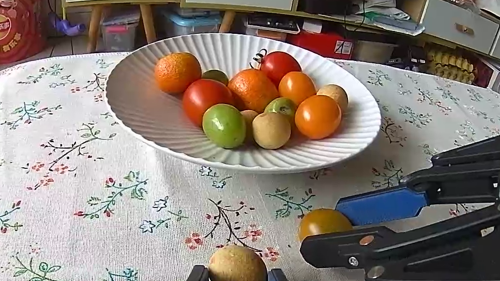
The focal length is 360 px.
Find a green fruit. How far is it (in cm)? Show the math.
Pixel: (222, 120)
Edge pixels: (202, 126), (245, 126)
Size in pixels = 245 - 202 = 43 px
Actual size ≈ 2.8 cm
Depth = focal length × actual size / size in pixels = 360 × 2.8 / 43 = 23.4 cm
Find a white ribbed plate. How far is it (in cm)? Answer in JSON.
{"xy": [152, 115], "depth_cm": 24.3}
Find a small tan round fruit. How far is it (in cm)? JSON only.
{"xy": [238, 271], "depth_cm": 15.0}
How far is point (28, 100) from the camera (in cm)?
29.2
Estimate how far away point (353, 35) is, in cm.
119.5
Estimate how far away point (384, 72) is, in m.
0.425
